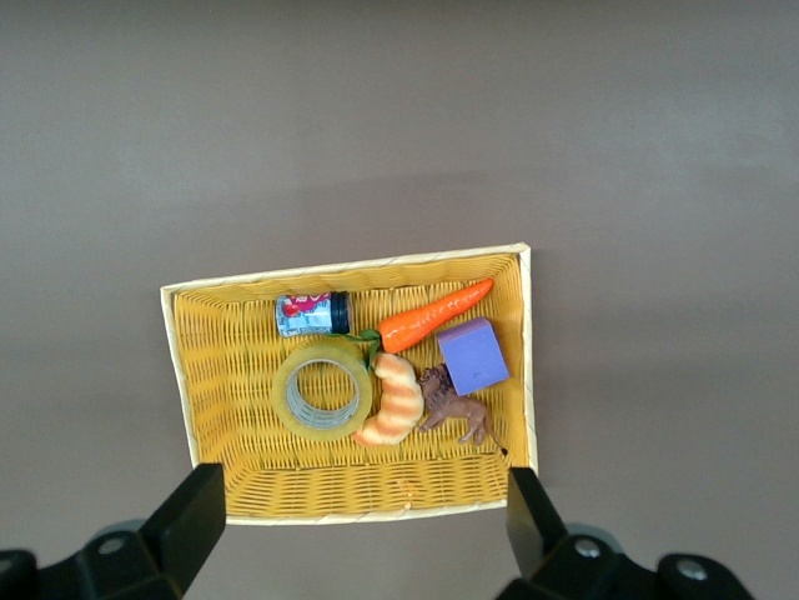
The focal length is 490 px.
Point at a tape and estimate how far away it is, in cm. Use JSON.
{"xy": [308, 421], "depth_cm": 55.0}
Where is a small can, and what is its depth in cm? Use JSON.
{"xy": [301, 315], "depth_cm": 52.6}
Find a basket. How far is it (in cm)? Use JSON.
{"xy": [284, 478], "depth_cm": 59.3}
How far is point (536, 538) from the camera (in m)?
0.116
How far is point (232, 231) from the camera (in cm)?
56.2
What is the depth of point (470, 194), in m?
0.552
